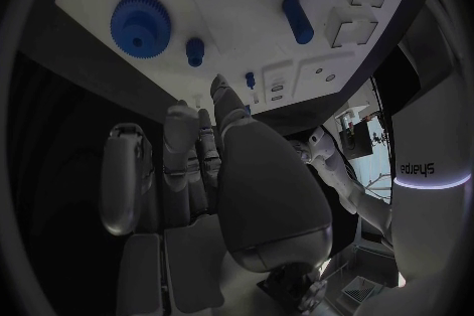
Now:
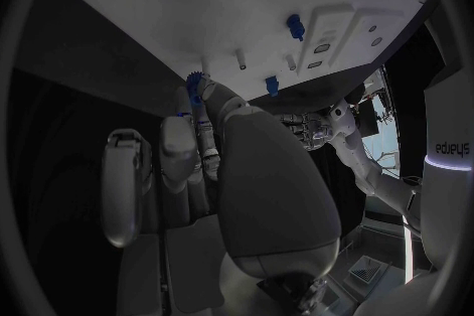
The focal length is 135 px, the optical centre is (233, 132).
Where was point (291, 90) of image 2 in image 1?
[266, 114]
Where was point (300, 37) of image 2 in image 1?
[251, 87]
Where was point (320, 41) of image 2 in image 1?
[273, 85]
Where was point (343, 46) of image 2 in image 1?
[297, 85]
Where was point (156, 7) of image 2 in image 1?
[171, 72]
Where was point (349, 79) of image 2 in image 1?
[322, 105]
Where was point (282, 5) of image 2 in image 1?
[239, 69]
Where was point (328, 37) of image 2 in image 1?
[279, 82]
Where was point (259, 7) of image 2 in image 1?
[225, 72]
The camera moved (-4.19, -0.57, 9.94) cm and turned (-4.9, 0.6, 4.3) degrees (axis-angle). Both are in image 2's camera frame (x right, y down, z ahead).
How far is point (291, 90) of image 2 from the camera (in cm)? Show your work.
Same point in image 1: (266, 114)
Lens distortion: too large to triangulate
Depth by eye ≈ 28.7 cm
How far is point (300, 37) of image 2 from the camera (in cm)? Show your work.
Same point in image 1: (251, 87)
Lens distortion: too large to triangulate
Depth by eye ≈ 10.8 cm
